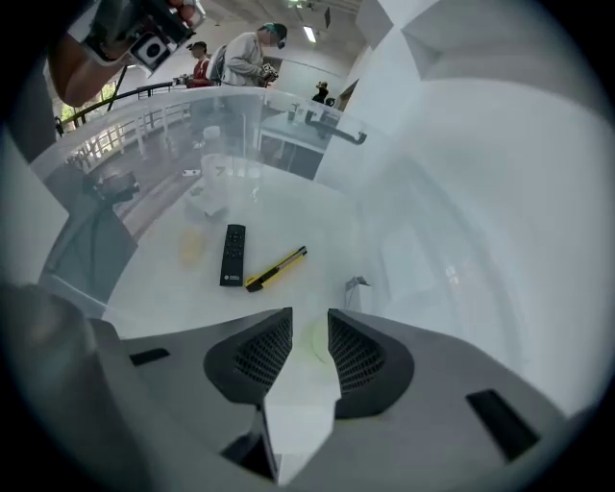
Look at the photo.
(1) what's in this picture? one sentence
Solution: A fisheye view past a gripper's two dark pads into a clear-walled white bin holding a black remote, a yellow and black utility knife and a few other small items.
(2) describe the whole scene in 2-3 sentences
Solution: A gripper with dark textured pads reaches over a white surface with clear plastic walls, where a black remote lies beside a yellow and black cutter and a small whitish box sits to the right. Beyond the walls is a bright room with white tables and several people, some wearing caps. A hand and a camera-like device show at the top left.
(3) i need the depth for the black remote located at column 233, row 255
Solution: about 281 mm
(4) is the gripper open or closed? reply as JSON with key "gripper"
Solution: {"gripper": "open"}
